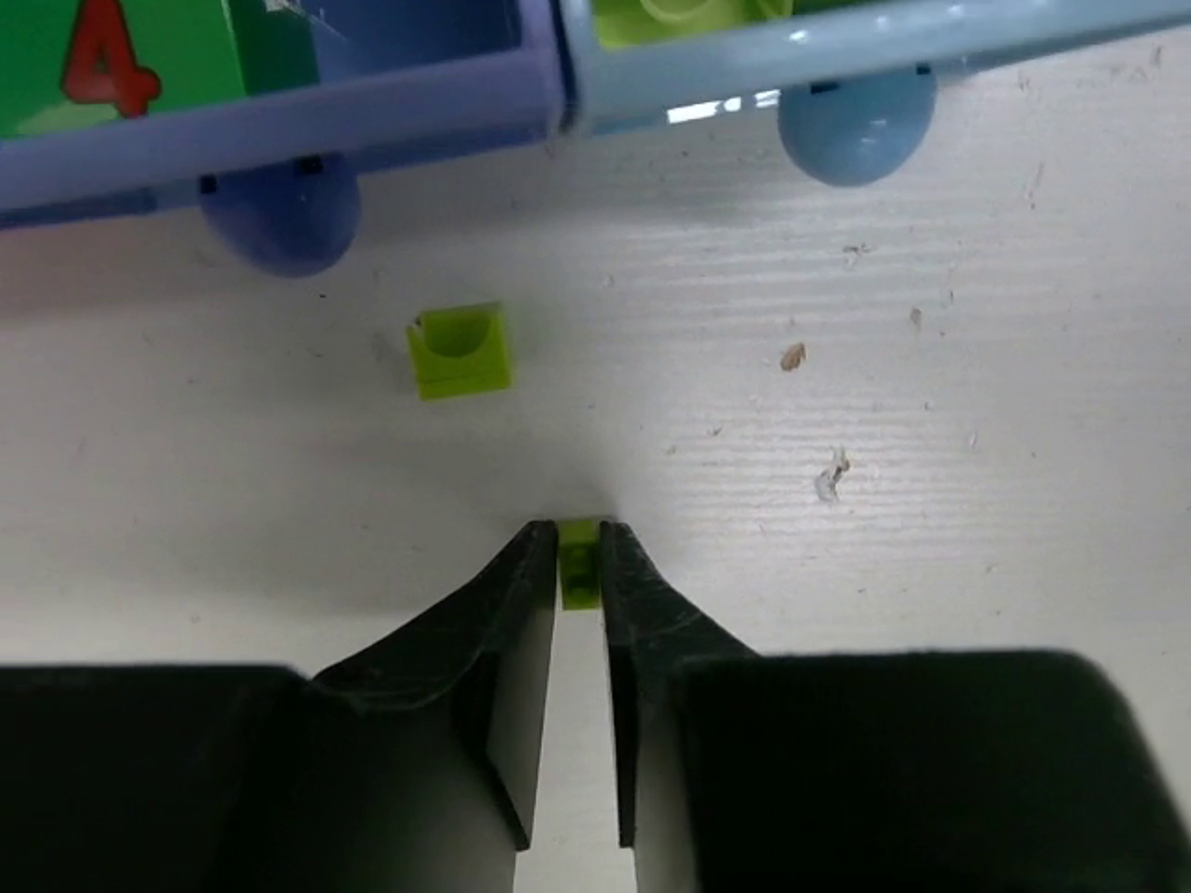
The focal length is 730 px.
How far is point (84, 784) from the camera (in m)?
0.03
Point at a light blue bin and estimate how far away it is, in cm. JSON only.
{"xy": [838, 41], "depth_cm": 5.3}
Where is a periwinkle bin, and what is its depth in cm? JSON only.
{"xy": [281, 116], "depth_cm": 5.3}
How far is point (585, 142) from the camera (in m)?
0.12
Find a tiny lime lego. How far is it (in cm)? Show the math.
Location: (581, 560)
Opposite edges: (578, 521), (578, 609)
Apparent span = 609 - 521 = 88 px
Physical span ≈ 1.8 cm
Distance from the camera = focal length × physical span / apparent span = 730 × 1.8 / 88 = 14.9 cm
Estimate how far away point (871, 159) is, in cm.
9.1
